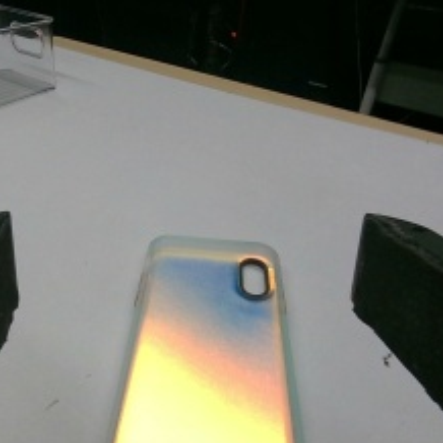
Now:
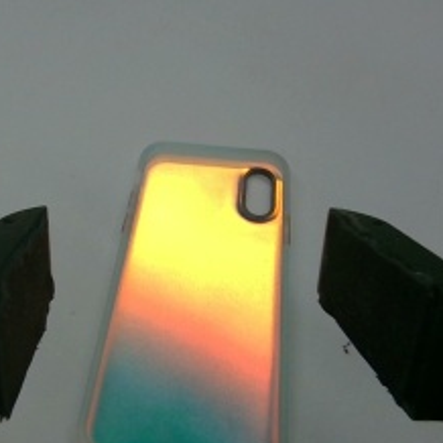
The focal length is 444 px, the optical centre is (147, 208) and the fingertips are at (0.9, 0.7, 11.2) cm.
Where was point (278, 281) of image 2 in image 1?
[280, 344]
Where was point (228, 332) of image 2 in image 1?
[240, 387]
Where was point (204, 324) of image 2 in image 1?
[217, 379]
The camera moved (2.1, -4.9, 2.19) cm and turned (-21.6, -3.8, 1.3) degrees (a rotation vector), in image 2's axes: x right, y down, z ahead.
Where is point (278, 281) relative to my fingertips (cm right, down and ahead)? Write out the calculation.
Same point in image 1: (280, 344)
Lens distortion: small
Corrected for the turn = (280, 344) rotated by (21.6, 3.8, -1.3) degrees = (308, 170)
Disparity in y = 170 - 281 = -111 px
Pixels from centre = 170 - 208 = -38 px
Depth = (focal length * move down - pixels from centre * move ahead) / disparity = (444 * (-4.9) - (-38) * 2.19) / (-111) = (-2175.6 - (-83.22)) / (-111) = -2092.38 / (-111) = 18.9 cm
Right of the camera = (x - centre x) * depth / focal length = (278 - 147) * 18.9 / 444 = 5.6 cm
Down from the camera = (y - centre y) * depth / focal length = (281 - 208) * 18.9 / 444 = 3.1 cm
Offset = (right, down, depth) - fingertips = (5.6, 3.1, 18.9) - (0.9, 0.7, 11.2) = (4.7, 2.4, 7.7) cm
Between the fingers? no
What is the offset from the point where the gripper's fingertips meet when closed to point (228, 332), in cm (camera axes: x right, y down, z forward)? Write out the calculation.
Same point in image 1: (240, 387)
Lens distortion: small
Corrected for the turn = (240, 387) rotated by (21.6, 3.8, -1.3) degrees = (266, 210)
Disparity in y = 210 - 332 = -122 px
Pixels from centre = 210 - 208 = 2 px
Depth = (focal length * move down - pixels from centre * move ahead) / disparity = (444 * (-4.9) - 2 * 2.19) / (-122) = (-2175.6 - 4.38) / (-122) = -2179.98 / (-122) = 17.9 cm
Right of the camera = (x - centre x) * depth / focal length = (228 - 147) * 17.9 / 444 = 3.3 cm
Down from the camera = (y - centre y) * depth / focal length = (332 - 208) * 17.9 / 444 = 5.0 cm
Offset = (right, down, depth) - fingertips = (3.3, 5.0, 17.9) - (0.9, 0.7, 11.2) = (2.4, 4.3, 6.7) cm
Between the fingers? no
